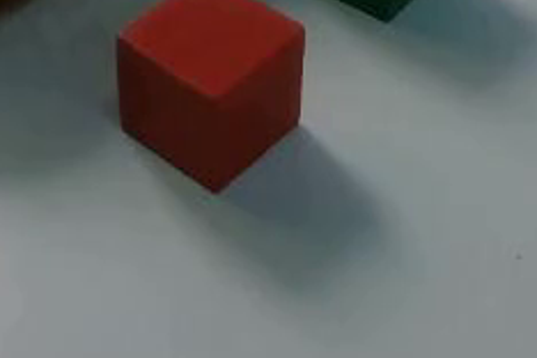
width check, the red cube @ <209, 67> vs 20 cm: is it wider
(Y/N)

N

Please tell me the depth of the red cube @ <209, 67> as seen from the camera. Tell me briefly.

The red cube @ <209, 67> lies at roughly 48.8 cm from the camera.

